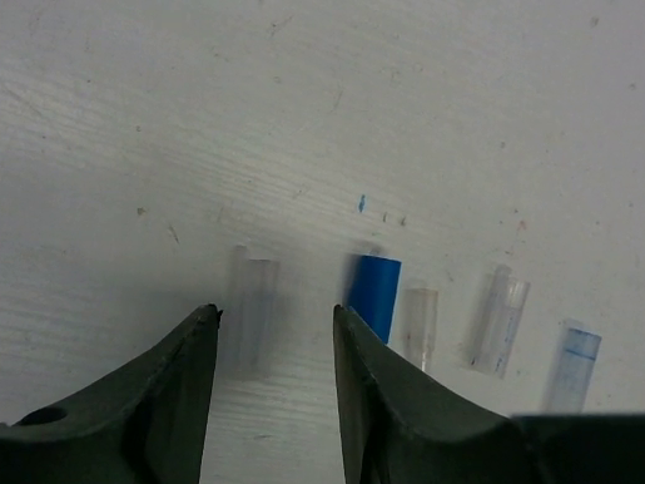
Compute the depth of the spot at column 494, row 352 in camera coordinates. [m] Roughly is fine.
That's 0.20 m.
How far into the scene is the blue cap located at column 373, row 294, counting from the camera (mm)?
About 173 mm from the camera.
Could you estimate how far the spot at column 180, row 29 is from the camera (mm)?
Maybe 157 mm.
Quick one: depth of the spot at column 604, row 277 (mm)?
It's 221 mm away.
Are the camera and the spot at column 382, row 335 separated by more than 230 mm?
No.
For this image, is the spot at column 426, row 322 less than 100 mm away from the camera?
No.
